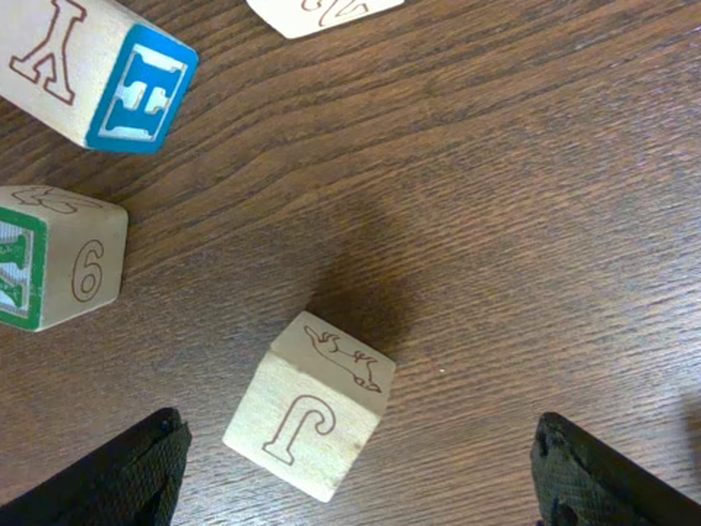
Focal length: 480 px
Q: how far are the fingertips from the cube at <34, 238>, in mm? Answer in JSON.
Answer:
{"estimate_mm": 90}
